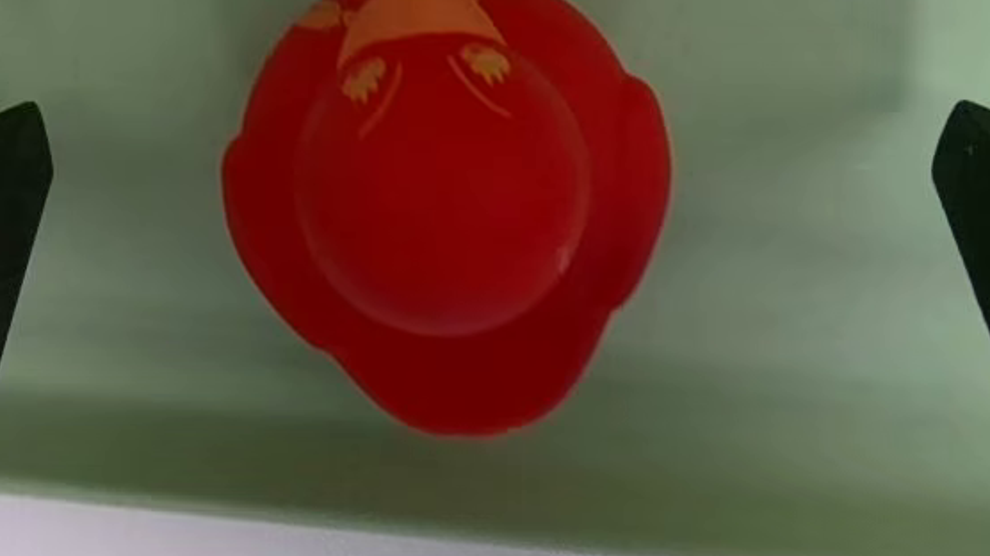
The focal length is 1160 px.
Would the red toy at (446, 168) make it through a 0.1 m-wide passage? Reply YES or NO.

YES.

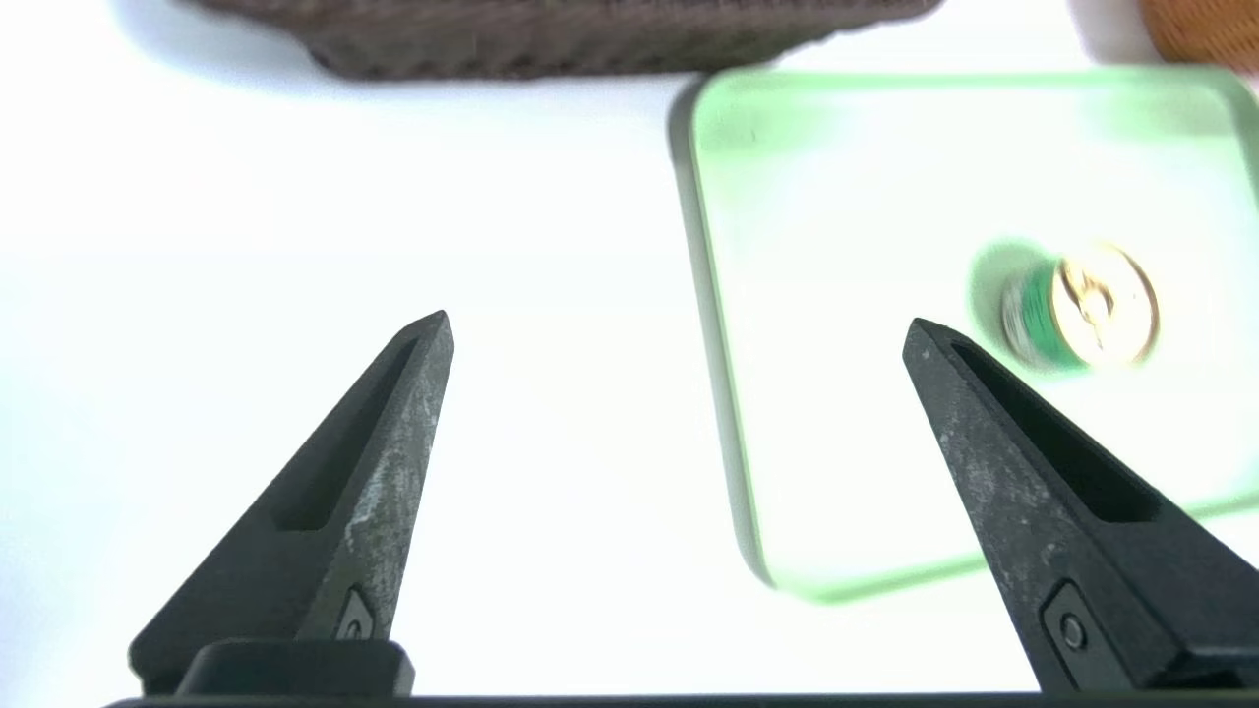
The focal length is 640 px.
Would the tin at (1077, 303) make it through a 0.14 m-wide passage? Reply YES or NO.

YES.

